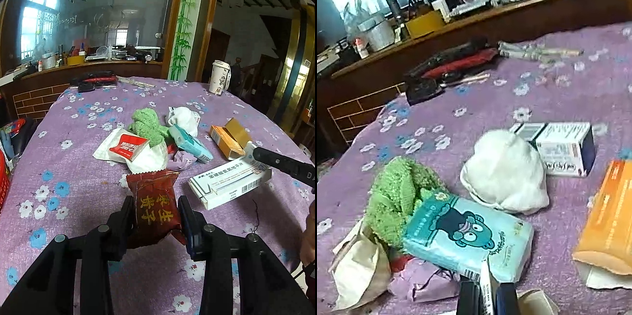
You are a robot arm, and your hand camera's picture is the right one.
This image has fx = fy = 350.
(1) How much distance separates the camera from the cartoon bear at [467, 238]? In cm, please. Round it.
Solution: It's 22 centimeters away.
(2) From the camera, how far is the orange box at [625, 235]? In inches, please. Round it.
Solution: It's roughly 7 inches from the lens.
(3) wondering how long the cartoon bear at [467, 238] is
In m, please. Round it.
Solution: I'd put the cartoon bear at [467, 238] at 0.04 meters.
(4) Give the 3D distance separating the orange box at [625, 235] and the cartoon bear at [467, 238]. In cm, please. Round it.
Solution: That's roughly 10 centimeters.
